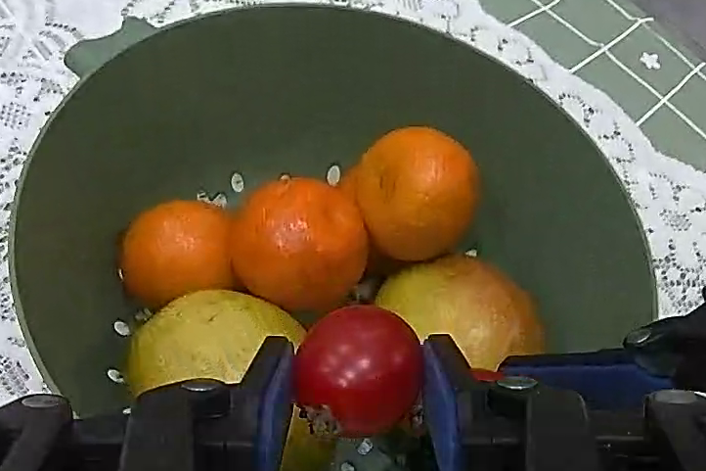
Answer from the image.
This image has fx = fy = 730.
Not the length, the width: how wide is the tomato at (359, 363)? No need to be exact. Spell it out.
one inch
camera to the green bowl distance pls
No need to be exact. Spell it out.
eleven inches
